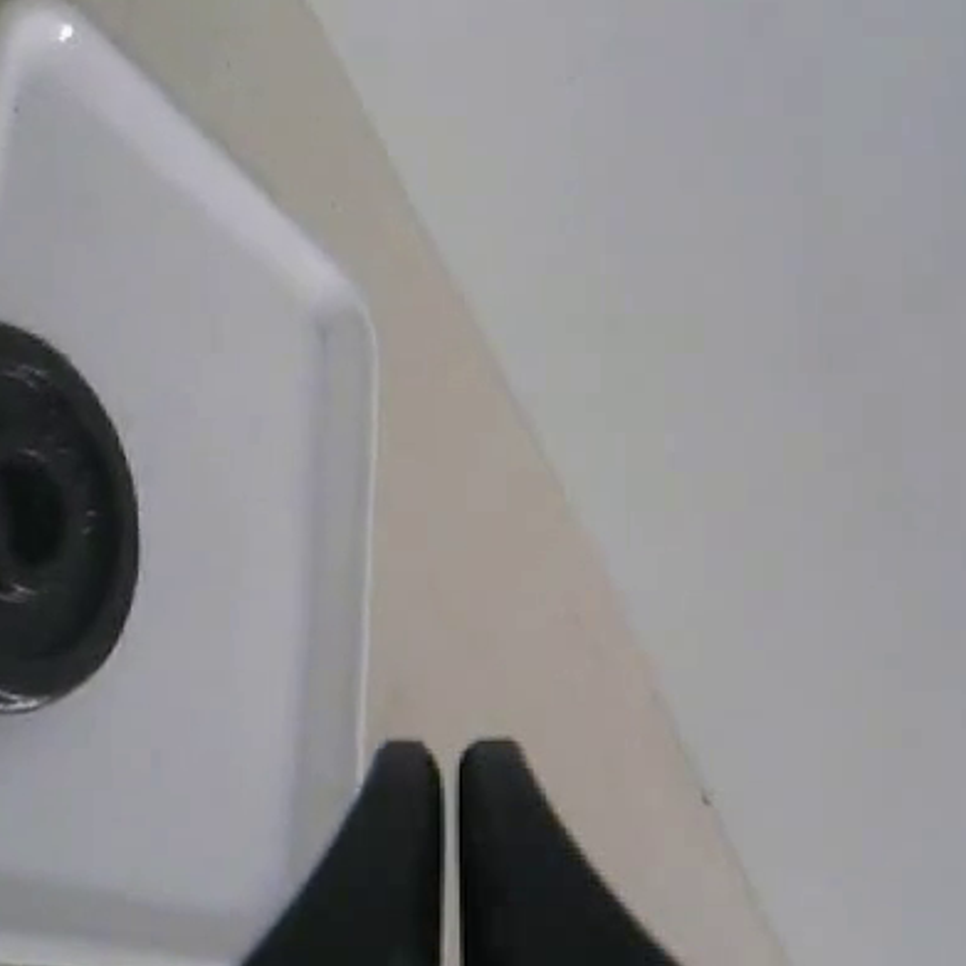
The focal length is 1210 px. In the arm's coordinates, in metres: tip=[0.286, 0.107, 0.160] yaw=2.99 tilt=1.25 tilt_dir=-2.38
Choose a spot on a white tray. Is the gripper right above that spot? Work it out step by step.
White tray: pixel (218, 453)
Going straight down, the gripper lands: left of the picture
Gap right in the picture ≈ 0.164 m
Gap up in the picture ≈ 0.172 m
Picture right, in the arm's axes = (cos(yaw), sin(yaw)) = (cos(2.99), sin(2.99)) = (-0.989, 0.151)
Picture up, in the arm's axes = (-sin(yaw), cos(yaw)) = (-0.151, -0.989)
Move = gap right × picture right + gap up × picture up = 0.164 × (-0.989, 0.151) + 0.172 × (-0.151, -0.989) = (-0.188, -0.145) m
Goal = tip + move = (0.286, 0.107) + (-0.188, -0.145) = (0.098, -0.038) m
Distance to move = √((-0.188)² + (-0.145)²) = 0.237 m
Lined up (within 0.02 m)? 0.237 ≥ 0.02, so no
